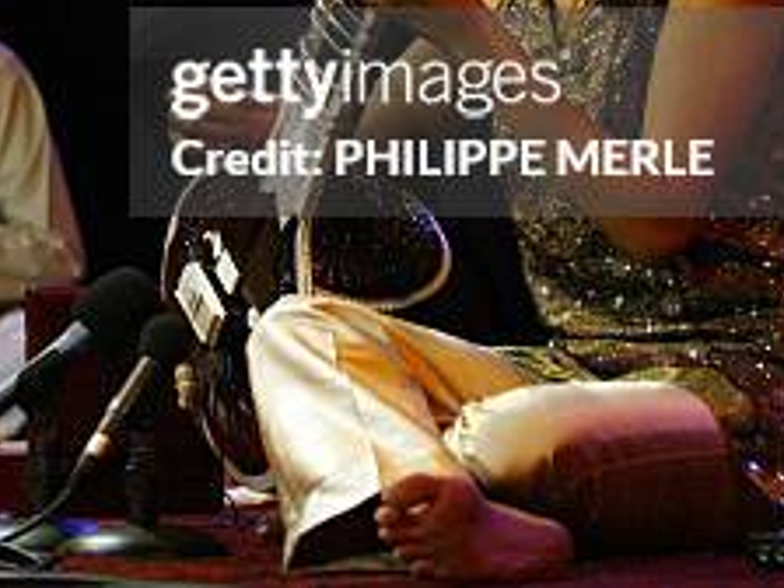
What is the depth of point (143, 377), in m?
6.80
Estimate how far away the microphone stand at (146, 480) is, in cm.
714.1
